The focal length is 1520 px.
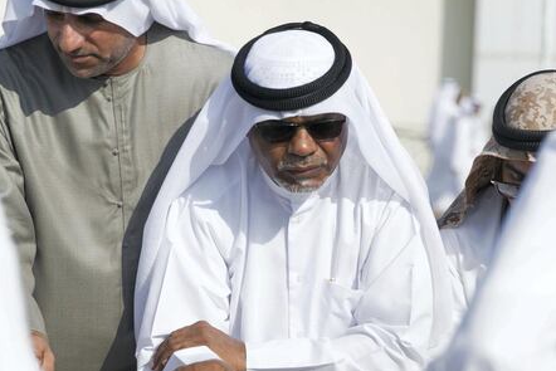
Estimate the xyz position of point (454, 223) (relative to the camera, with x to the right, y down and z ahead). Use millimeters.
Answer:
(500, 107, 4295)

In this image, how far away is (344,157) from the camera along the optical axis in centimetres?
423

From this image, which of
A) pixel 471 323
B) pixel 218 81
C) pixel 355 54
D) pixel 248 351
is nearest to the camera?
pixel 471 323

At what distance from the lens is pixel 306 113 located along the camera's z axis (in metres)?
4.03

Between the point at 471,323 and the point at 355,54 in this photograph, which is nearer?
the point at 471,323

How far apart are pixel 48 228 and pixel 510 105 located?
1.40m

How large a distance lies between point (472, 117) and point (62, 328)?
975cm

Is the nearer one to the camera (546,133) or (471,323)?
(471,323)

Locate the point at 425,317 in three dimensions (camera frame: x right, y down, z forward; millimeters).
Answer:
(394, 352, 4046)

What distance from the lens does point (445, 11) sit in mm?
15888

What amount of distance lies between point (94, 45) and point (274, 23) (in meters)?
11.3

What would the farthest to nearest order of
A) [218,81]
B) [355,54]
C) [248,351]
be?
[355,54] → [218,81] → [248,351]

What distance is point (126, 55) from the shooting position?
4588 mm

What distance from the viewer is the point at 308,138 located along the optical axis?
406cm

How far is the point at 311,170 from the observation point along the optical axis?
161 inches

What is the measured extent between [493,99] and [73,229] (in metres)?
11.6

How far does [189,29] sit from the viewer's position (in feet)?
15.6

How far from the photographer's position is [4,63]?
4623mm

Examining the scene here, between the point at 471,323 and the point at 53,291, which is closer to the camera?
the point at 471,323

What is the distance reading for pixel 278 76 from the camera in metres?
4.04

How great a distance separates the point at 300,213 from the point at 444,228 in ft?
1.43

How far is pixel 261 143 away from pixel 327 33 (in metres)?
0.40

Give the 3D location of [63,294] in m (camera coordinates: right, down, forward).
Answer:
(-0.65, 0.33, 4.57)
